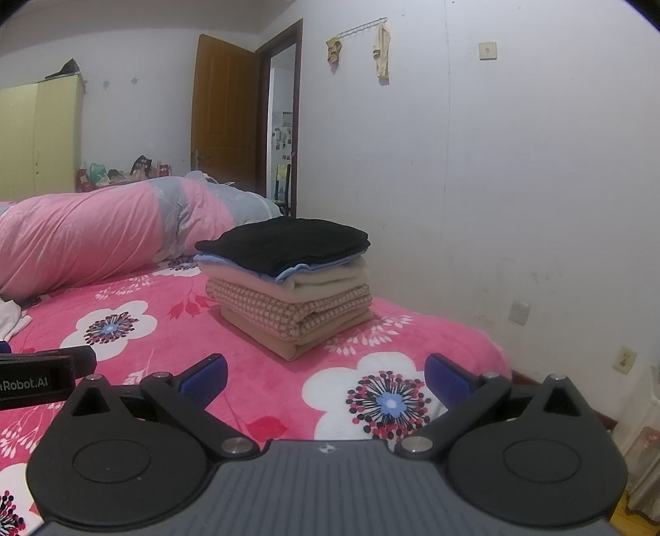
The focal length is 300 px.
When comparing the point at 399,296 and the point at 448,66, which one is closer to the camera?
the point at 448,66

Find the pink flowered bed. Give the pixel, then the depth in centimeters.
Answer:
[156,313], 65.1 centimeters

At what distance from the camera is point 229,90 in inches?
84.95

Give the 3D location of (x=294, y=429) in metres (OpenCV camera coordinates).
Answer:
(-0.043, 0.182, 0.360)

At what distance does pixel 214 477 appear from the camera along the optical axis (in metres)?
0.046

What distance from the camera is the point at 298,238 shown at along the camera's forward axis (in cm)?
50.3

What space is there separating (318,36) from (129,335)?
84.22 inches

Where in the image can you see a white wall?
(515, 185)

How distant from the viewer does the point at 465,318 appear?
4.269 ft

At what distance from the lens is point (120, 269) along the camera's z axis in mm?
796

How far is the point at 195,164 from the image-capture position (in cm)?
209.8

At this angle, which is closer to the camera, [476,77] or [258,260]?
[258,260]

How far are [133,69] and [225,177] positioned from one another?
1.379m

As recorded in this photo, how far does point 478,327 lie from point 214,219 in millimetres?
1165

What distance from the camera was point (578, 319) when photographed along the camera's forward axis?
871 mm

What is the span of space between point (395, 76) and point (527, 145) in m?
0.769

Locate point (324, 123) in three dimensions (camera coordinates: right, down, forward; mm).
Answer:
(-27, -1035, 1804)

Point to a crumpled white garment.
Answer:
[10,317]

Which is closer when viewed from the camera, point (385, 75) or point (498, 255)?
point (498, 255)

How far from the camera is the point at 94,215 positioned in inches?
26.69
